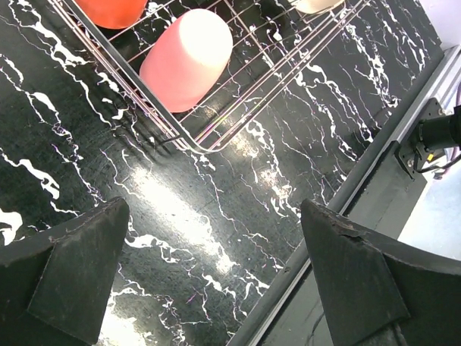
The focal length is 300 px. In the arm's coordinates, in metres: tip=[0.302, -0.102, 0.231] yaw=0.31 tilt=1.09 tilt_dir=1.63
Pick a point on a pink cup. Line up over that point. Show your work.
Pink cup: pixel (189, 57)
Spot straight below the gripper: (136, 210)
Gap right in the image: about 0.014 m
Gap up in the image: about 0.130 m
Image right, in the arm's axes = (cos(yaw), sin(yaw)) = (cos(0.31), sin(0.31)) = (0.952, 0.305)
Image up, in the arm's axes = (-sin(yaw), cos(yaw)) = (-0.305, 0.952)
Move = gap right * image right + gap up * image up = 0.014 * (0.952, 0.305) + 0.130 * (-0.305, 0.952) = (-0.026, 0.128) m
Target = tip + move = (0.302, -0.102) + (-0.026, 0.128) = (0.276, 0.026) m
Distance to move = sqrt((-0.026)^2 + 0.128^2) = 0.131 m
Lined up already (within 0.02 m)? 0.131 >= 0.02, so no
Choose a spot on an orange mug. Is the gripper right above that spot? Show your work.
Orange mug: pixel (114, 4)
Spot straight below the gripper: (136, 210)
Gap right in the image: about -0.047 m
Gap up in the image: about 0.202 m
Image right, in the arm's axes = (cos(yaw), sin(yaw)) = (cos(0.31), sin(0.31)) = (0.952, 0.305)
Image up, in the arm's axes = (-sin(yaw), cos(yaw)) = (-0.305, 0.952)
Move = gap right * image right + gap up * image up = -0.047 * (0.952, 0.305) + 0.202 * (-0.305, 0.952) = (-0.106, 0.178) m
Target = tip + move = (0.302, -0.102) + (-0.106, 0.178) = (0.196, 0.076) m
Distance to move = sqrt((-0.106)^2 + 0.178^2) = 0.207 m
Lined up (within 0.02 m)? 0.207 >= 0.02, so no
